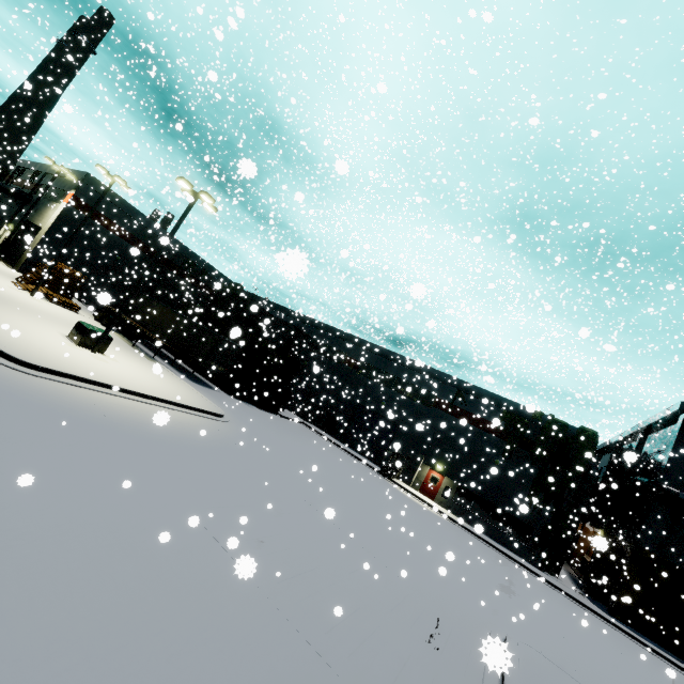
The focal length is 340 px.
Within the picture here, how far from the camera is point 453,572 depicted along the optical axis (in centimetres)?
1487

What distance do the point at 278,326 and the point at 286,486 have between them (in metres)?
21.1

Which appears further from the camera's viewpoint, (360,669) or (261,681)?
(360,669)

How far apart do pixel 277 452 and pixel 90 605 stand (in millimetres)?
13998

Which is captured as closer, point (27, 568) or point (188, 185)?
point (27, 568)

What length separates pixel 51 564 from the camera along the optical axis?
5.10 m

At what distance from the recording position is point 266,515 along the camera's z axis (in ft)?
34.4

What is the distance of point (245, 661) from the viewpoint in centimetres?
527

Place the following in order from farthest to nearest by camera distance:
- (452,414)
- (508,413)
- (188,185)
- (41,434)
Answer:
1. (452,414)
2. (508,413)
3. (188,185)
4. (41,434)

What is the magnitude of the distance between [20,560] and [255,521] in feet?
18.7

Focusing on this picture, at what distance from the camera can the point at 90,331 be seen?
17047 mm

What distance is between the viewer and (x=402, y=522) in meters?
18.5

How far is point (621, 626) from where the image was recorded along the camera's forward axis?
2091 cm

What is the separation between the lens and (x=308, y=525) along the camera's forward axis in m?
11.5

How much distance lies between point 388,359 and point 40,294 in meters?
30.4

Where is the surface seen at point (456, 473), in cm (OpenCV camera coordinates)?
(999, 1148, 2975)

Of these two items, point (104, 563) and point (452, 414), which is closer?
point (104, 563)

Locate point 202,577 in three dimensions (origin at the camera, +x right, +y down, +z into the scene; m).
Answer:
(-2.65, 4.48, 6.50)

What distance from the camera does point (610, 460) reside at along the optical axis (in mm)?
41219

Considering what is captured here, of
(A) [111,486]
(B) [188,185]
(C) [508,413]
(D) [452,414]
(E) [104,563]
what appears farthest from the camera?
(D) [452,414]

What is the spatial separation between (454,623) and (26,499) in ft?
37.3

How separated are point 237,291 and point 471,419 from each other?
116ft

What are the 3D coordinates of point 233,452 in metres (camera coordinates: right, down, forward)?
(-4.65, 4.74, 14.66)
